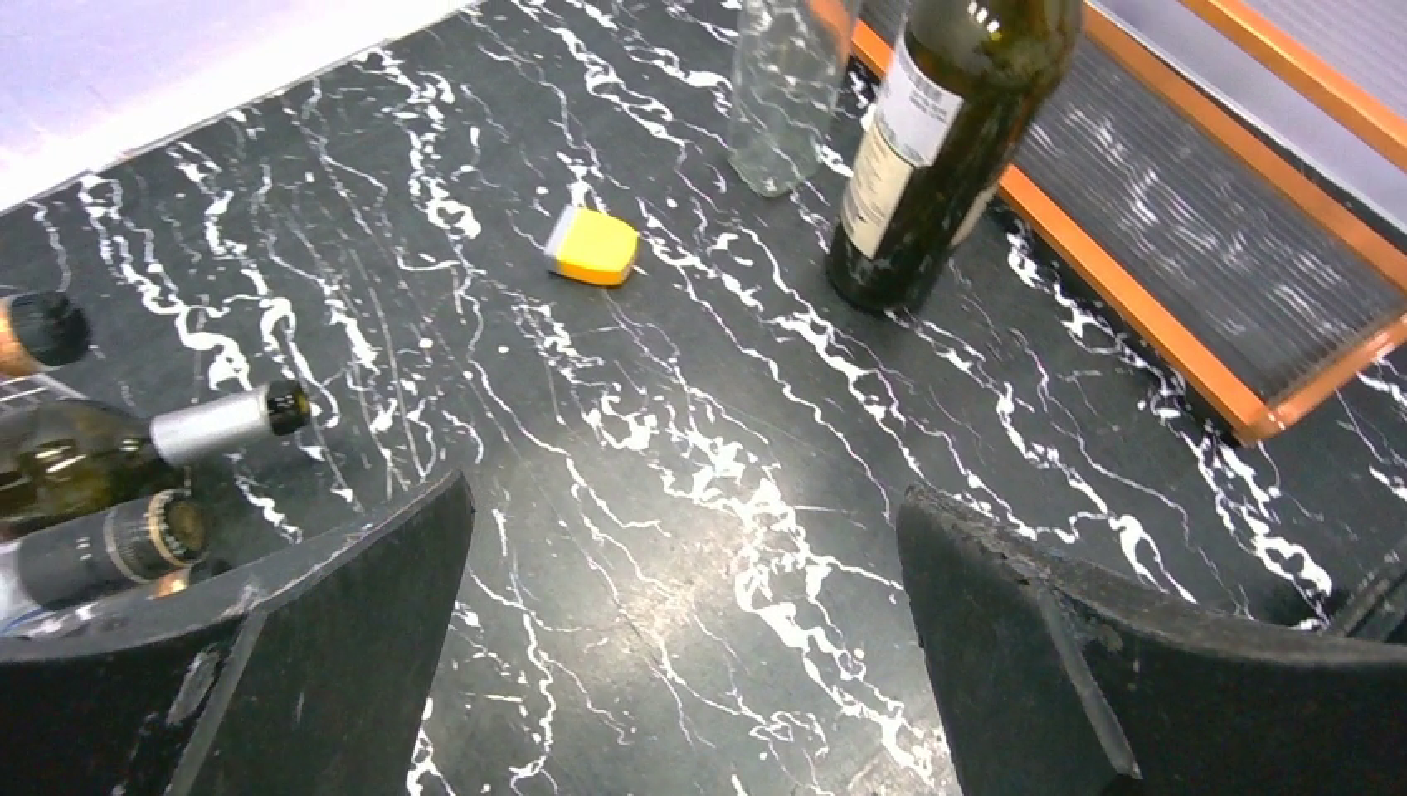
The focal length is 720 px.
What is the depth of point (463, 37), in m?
0.560
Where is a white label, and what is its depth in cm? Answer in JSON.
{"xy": [916, 115], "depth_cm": 32.5}
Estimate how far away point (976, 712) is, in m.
0.108
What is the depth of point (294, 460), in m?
0.415
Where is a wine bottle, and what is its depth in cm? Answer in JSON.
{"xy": [984, 50], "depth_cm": 29.3}
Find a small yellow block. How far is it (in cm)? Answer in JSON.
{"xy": [593, 241], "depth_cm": 45.7}
